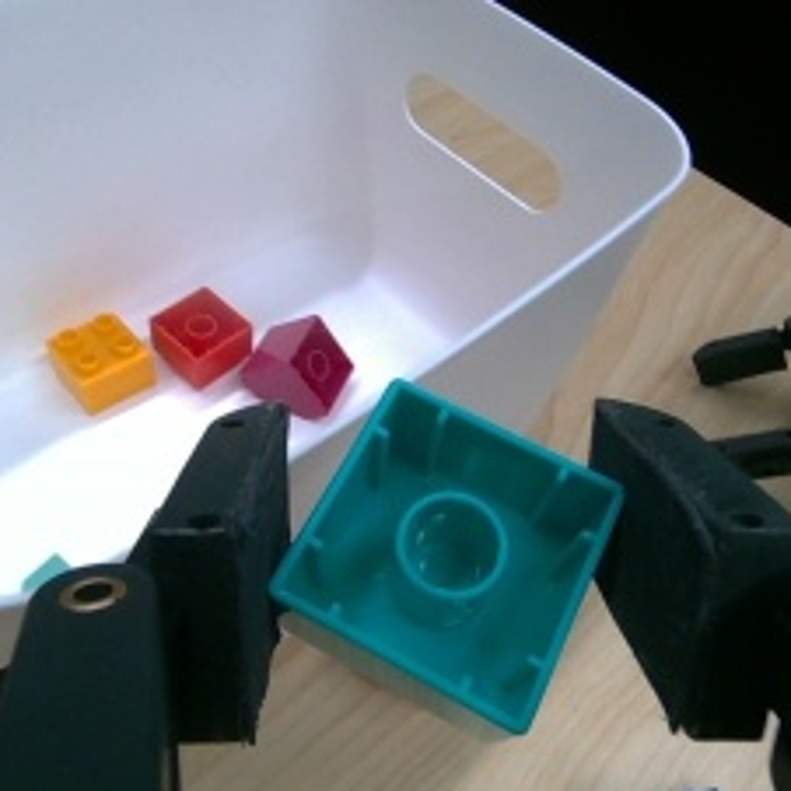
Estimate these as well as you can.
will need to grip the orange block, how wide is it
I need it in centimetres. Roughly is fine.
3
